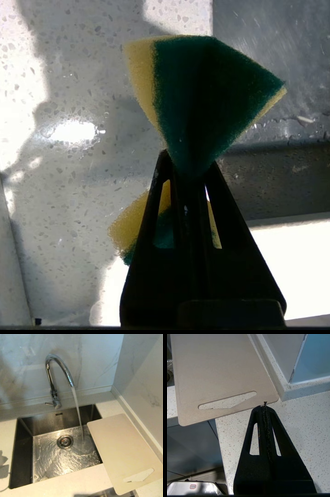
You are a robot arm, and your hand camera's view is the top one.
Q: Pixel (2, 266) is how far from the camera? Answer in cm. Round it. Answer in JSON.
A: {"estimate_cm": 19}
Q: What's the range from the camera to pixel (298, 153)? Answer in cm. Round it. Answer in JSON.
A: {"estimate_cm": 44}
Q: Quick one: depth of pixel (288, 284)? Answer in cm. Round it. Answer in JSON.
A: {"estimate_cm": 26}
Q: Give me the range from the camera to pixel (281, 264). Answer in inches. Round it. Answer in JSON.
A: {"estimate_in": 10}
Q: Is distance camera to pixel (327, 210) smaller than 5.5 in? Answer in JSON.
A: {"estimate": false}
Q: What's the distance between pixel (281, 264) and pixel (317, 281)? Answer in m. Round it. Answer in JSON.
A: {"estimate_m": 0.04}
